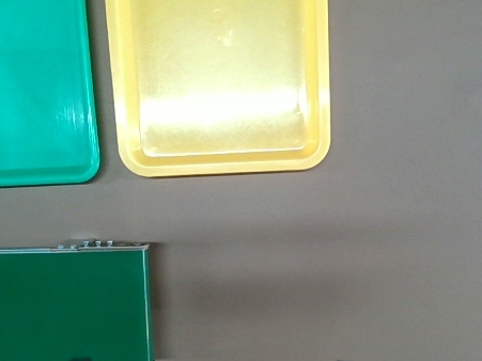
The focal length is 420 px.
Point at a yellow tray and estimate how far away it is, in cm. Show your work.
Location: (219, 43)
Opposite edges: (113, 70), (327, 64)
Size in the image = √((327 − 113)² + (70 − 64)²) = 214 px
Physical size ≈ 26.2 cm
Distance = focal length × physical size ÷ size in the image = 420 × 26.2 ÷ 214 = 51.4 cm
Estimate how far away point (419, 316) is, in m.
0.572
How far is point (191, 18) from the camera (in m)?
0.515
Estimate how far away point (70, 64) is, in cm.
52.1
